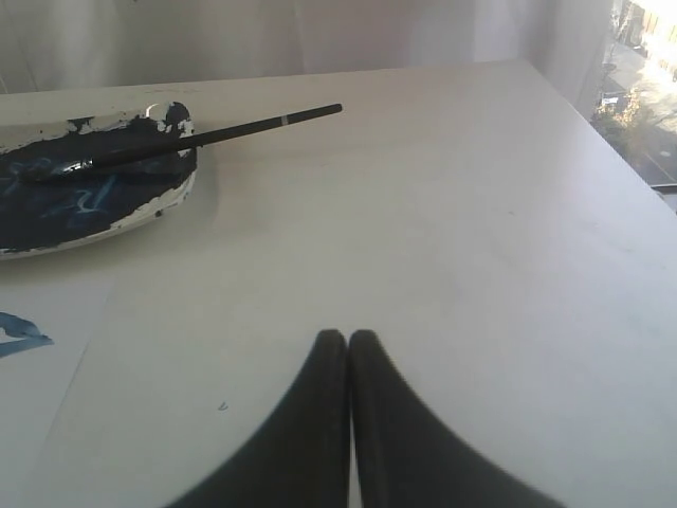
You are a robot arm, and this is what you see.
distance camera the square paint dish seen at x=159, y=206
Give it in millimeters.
438 millimeters

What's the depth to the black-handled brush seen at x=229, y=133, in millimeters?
508 millimeters

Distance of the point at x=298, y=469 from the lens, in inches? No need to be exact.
3 inches

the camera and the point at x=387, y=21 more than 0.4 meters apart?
Yep

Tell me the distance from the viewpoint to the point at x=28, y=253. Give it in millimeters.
404 millimeters

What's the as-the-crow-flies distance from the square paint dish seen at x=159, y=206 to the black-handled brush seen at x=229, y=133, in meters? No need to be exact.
0.11 meters

